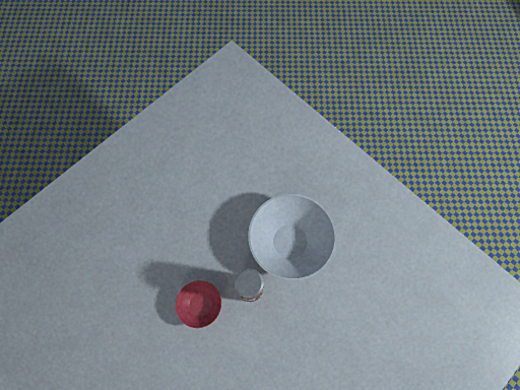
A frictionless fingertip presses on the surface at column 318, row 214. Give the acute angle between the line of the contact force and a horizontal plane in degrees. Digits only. 38
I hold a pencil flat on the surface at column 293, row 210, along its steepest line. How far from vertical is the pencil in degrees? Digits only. 43
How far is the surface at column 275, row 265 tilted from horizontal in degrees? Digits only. 49
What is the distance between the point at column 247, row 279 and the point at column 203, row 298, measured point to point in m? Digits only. 0.163
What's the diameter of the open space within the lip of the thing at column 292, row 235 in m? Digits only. 0.176
